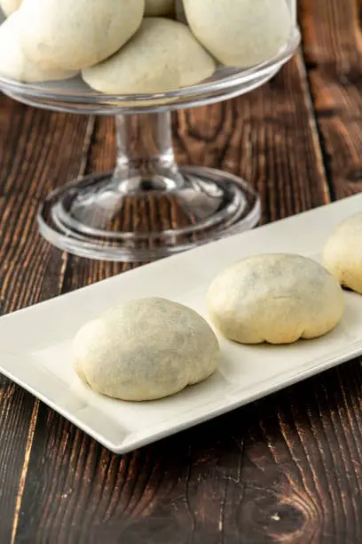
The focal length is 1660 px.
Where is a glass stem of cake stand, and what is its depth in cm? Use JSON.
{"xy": [145, 153], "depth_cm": 91.2}
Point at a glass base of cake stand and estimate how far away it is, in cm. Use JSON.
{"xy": [146, 212], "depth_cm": 89.9}
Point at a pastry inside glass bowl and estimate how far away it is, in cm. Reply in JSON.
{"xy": [153, 61], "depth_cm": 80.1}
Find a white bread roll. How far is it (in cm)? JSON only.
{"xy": [145, 349], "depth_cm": 70.0}
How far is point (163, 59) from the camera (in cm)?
80.2
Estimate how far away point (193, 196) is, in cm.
91.6
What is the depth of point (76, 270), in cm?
84.8
